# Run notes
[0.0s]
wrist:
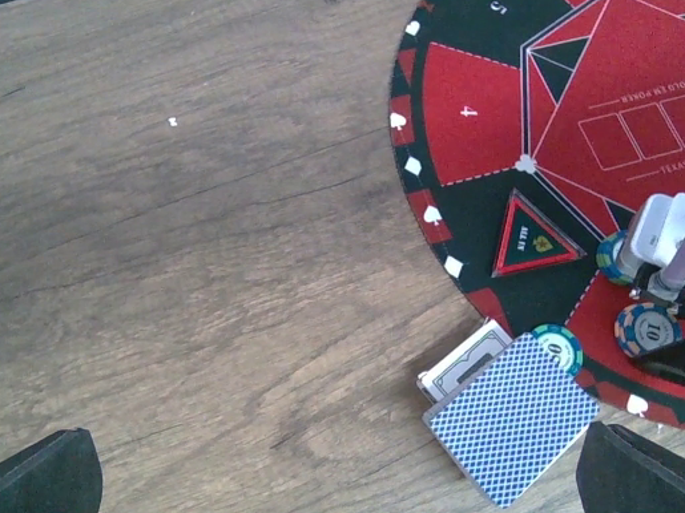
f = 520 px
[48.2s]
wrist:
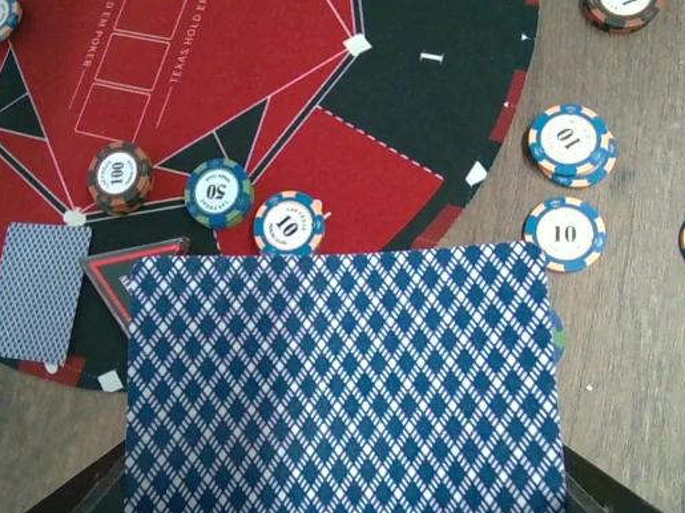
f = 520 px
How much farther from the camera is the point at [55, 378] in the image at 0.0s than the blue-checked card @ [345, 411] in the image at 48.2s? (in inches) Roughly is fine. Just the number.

10

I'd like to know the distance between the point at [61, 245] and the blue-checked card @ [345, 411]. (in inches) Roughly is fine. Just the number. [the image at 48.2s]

12

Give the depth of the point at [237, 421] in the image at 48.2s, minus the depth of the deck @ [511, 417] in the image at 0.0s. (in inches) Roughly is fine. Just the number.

-9

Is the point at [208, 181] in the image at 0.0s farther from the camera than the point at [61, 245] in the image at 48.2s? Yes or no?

Yes

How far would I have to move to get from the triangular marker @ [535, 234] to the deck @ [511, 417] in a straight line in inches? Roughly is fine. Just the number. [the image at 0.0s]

6

